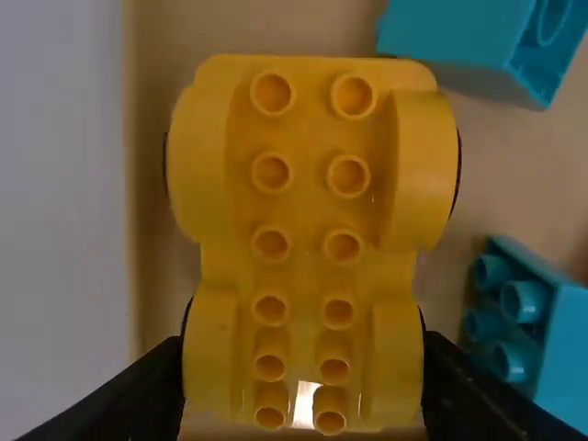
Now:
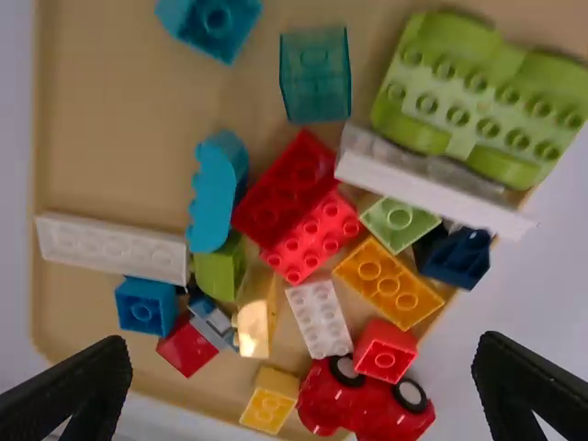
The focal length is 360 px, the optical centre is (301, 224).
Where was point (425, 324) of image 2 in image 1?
out of view
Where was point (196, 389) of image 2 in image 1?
out of view
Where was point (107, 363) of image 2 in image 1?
on the gripper
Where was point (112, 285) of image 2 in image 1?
out of view
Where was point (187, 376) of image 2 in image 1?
out of view
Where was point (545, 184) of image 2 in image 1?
out of view
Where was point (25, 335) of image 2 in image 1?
out of view
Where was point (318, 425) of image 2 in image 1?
out of view
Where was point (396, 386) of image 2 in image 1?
out of view
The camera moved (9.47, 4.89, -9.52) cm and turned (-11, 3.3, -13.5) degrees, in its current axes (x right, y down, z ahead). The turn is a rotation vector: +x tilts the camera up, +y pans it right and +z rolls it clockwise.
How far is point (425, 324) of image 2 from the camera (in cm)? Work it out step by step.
In image 1: out of view, so can't triangulate
Estimated depth: about 24.1 cm
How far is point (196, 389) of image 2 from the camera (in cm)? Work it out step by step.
In image 1: out of view, so can't triangulate
Estimated depth: about 30.6 cm
